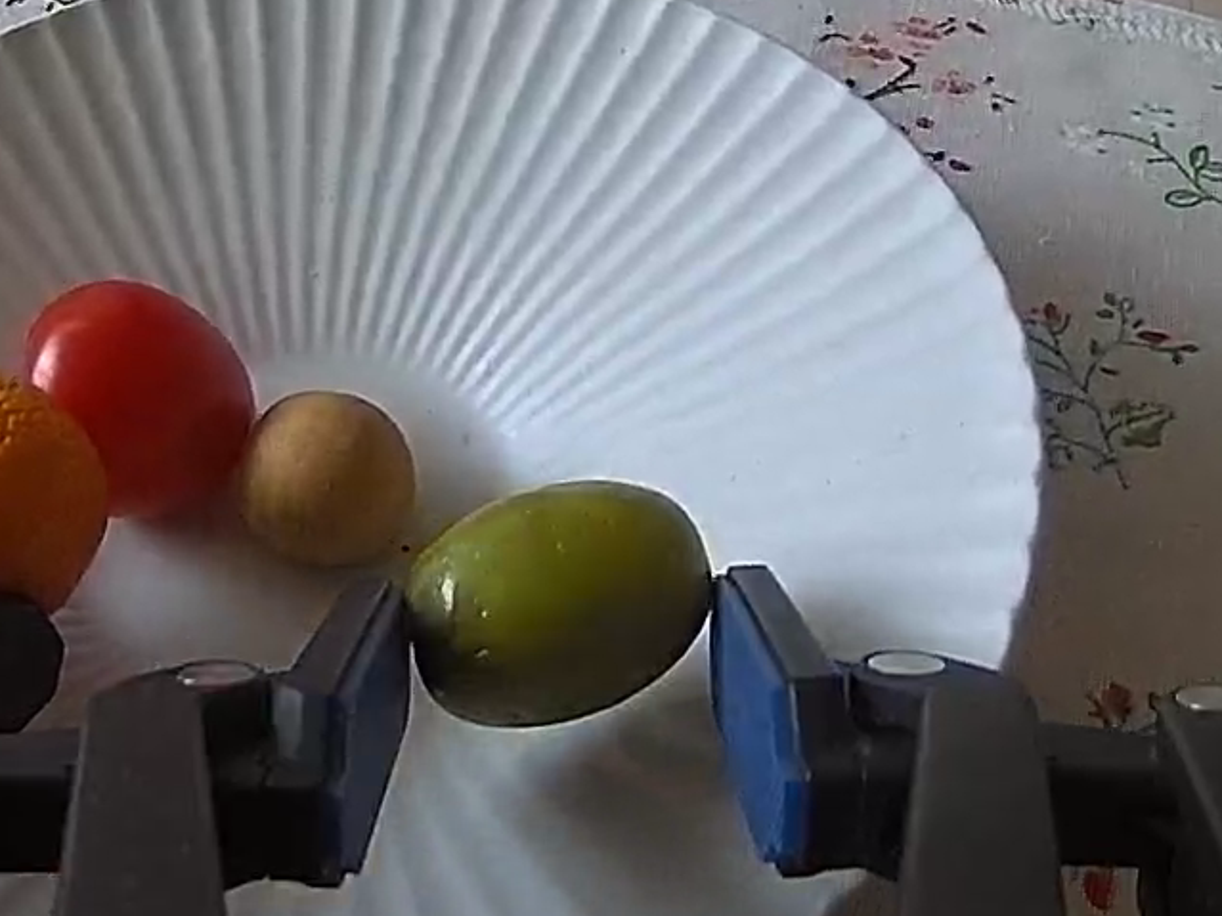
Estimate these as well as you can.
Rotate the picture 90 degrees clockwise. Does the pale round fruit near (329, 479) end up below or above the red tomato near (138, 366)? below
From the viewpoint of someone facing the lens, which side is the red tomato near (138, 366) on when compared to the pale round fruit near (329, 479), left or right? right
